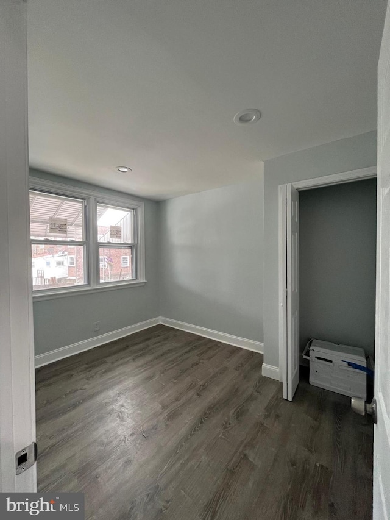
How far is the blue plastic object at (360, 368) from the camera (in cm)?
196.1
